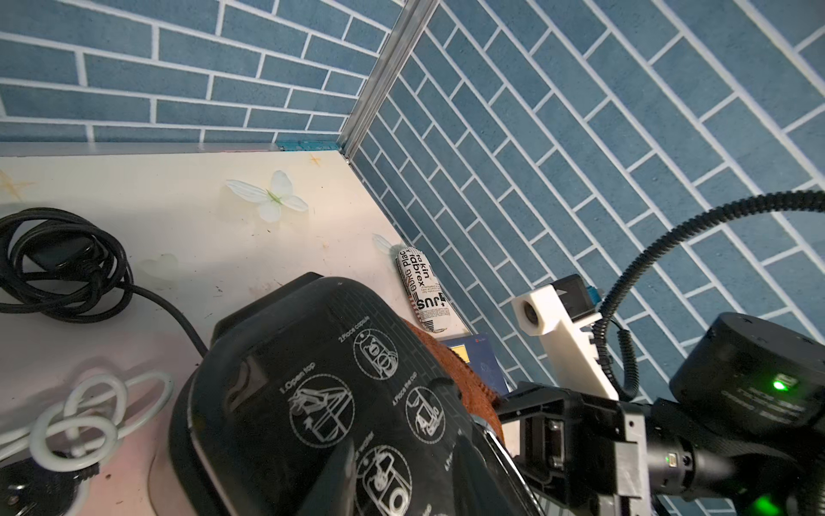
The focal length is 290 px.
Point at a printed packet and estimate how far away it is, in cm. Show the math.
Position in the image: (423, 290)
Endpoints: (404, 247), (442, 331)
Size in pixels = sqrt((442 - 404)**2 + (331 - 247)**2) = 92 px
Physical size ~ 15.6 cm
Distance = focal length * physical size / size in pixels = 290 * 15.6 / 92 = 49.2 cm
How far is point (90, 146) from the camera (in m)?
0.331
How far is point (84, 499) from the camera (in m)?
0.200
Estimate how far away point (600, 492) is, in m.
0.164
